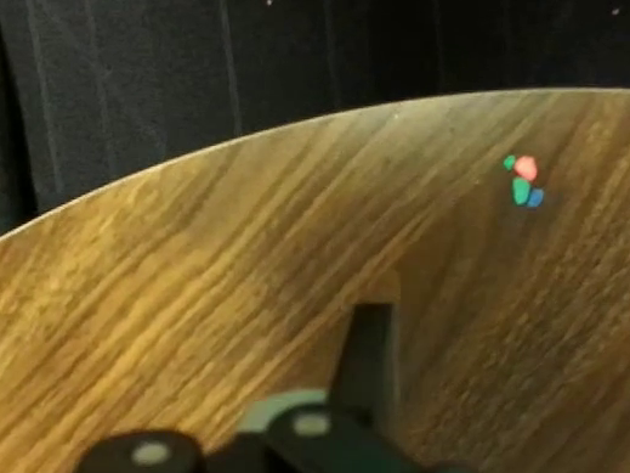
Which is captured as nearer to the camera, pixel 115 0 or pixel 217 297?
pixel 217 297

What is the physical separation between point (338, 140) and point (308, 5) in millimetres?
1038

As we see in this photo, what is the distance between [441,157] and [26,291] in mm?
139

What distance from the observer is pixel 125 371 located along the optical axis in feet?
0.999

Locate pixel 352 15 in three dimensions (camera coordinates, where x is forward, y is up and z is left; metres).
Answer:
(1.274, 0.314, -0.055)

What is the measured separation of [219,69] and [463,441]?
108.0 cm

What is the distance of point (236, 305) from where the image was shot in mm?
297

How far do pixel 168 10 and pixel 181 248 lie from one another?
107.5 cm

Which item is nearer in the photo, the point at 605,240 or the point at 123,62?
the point at 605,240

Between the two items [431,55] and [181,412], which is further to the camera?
[431,55]

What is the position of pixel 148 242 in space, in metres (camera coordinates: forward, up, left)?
(0.296, -0.002, 0.052)

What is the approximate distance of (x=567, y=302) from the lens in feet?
0.941

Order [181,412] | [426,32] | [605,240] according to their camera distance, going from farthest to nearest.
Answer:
1. [426,32]
2. [181,412]
3. [605,240]

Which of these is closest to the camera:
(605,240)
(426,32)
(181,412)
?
(605,240)

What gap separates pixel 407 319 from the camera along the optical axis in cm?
29.3

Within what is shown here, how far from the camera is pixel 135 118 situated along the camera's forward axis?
53.03 inches

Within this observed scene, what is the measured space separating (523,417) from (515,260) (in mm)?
54

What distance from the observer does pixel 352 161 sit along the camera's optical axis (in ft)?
0.938

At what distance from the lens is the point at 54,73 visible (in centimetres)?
134.8

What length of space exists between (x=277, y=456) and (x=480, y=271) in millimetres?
187

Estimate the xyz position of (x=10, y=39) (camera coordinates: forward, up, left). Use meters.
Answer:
(1.345, 0.277, 0.420)

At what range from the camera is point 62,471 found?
31.2cm

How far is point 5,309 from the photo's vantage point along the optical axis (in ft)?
0.999
